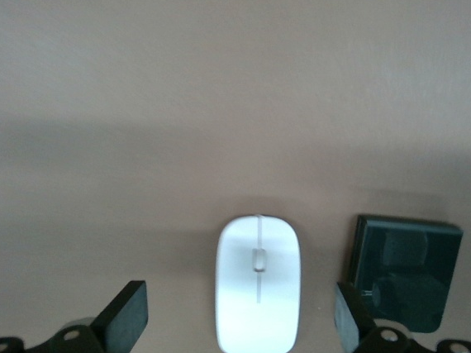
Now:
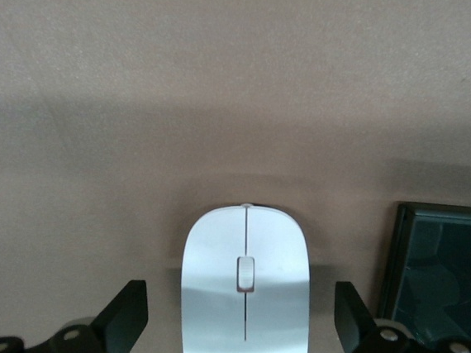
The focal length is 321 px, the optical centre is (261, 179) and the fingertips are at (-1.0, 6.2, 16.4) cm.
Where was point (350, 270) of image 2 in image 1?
[326, 262]
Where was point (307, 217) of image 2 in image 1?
[298, 224]
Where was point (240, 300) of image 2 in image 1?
[255, 277]
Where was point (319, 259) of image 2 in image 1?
[306, 253]
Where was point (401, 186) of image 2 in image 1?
[360, 202]
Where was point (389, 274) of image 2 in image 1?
[352, 264]
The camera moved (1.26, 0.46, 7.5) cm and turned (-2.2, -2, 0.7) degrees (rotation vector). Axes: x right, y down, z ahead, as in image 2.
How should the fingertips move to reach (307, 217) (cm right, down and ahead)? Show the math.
Same point in image 1: (298, 224)
Lens distortion: small
Without the rotation = (298, 224) rotated by (2.2, 2, -0.7) degrees = (310, 211)
Shift in y = 211 - 217 = -6 px, too small to triangulate
Estimated depth: about 15.0 cm
Right of the camera = (x - centre x) * depth / focal length = (307 - 261) * 15.0 / 321 = 2.1 cm
Down from the camera = (y - centre y) * depth / focal length = (217 - 179) * 15.0 / 321 = 1.8 cm
Offset = (right, down, depth) - fingertips = (2.1, 1.8, 15.0) - (-1.0, 6.2, 16.4) = (3.1, -4.4, -1.4) cm
Would closing now pinch that exact spot? no
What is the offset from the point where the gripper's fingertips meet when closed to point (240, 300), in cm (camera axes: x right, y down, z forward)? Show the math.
Same point in image 1: (255, 277)
Lens distortion: small
Without the rotation = (255, 277) rotated by (2.2, 2, -0.7) degrees = (267, 264)
Shift in y = 264 - 300 = -36 px
Pixels from centre = 264 - 179 = 85 px
Depth = (focal length * move down - pixels from centre * move ahead) / shift = (321 * 0.46 - 85 * 7.5) / (-36) = (147.66 - 637.5) / (-36) = -489.84 / (-36) = 13.6 cm
Right of the camera = (x - centre x) * depth / focal length = (240 - 261) * 13.6 / 321 = -0.9 cm
Down from the camera = (y - centre y) * depth / focal length = (300 - 179) * 13.6 / 321 = 5.1 cm
Offset = (right, down, depth) - fingertips = (-0.9, 5.1, 13.6) - (-1.0, 6.2, 16.4) = (0.1, -1.1, -2.8) cm
Would closing now pinch that exact spot? maybe
